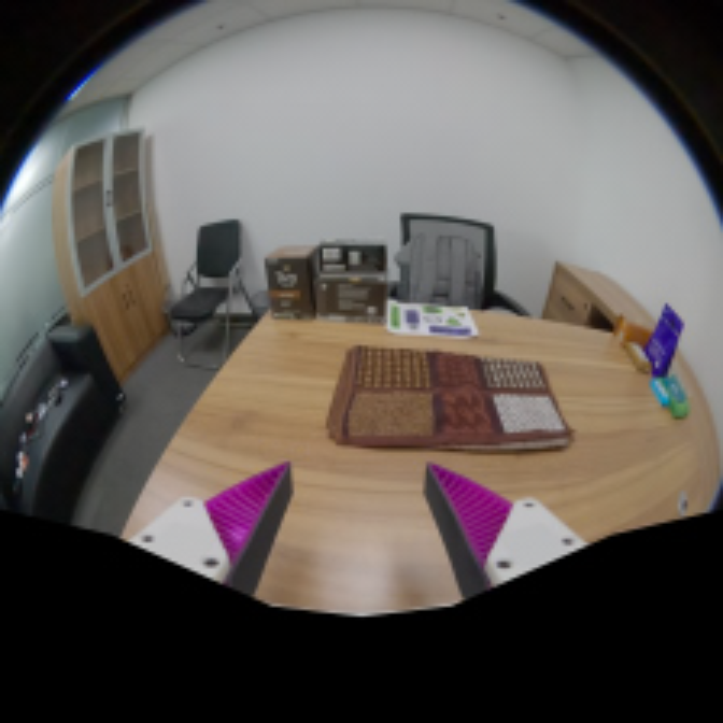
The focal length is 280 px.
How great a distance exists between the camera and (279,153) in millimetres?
1303

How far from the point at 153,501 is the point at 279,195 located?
5.674 feet

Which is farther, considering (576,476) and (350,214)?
(350,214)

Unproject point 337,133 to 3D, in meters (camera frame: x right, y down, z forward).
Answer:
(-0.142, -1.298, 1.219)

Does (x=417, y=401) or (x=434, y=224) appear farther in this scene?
(x=434, y=224)

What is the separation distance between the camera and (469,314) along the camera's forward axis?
61.8 centimetres

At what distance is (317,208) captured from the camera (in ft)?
4.959

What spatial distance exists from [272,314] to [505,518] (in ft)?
1.943

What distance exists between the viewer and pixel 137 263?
4.809ft

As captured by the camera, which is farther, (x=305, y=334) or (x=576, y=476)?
(x=305, y=334)

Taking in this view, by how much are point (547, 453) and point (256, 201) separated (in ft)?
6.186

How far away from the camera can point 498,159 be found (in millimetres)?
1184

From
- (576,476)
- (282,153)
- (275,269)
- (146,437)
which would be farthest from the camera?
(282,153)

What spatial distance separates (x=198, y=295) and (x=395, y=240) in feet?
4.291

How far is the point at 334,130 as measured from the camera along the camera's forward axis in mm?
1207

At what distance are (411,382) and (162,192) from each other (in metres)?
2.298

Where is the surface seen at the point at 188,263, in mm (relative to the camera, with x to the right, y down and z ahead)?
(-1333, -750, 1780)

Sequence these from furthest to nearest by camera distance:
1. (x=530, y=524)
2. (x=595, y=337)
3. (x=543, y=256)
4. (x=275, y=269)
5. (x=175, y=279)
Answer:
(x=175, y=279) → (x=543, y=256) → (x=595, y=337) → (x=275, y=269) → (x=530, y=524)

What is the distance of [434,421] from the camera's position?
0.357 metres

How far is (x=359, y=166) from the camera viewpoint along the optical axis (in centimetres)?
133.7

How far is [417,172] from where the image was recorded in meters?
1.326

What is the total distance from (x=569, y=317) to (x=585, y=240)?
34.68 inches

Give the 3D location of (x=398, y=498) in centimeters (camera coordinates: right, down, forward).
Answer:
(4.1, 15.5, 28.9)
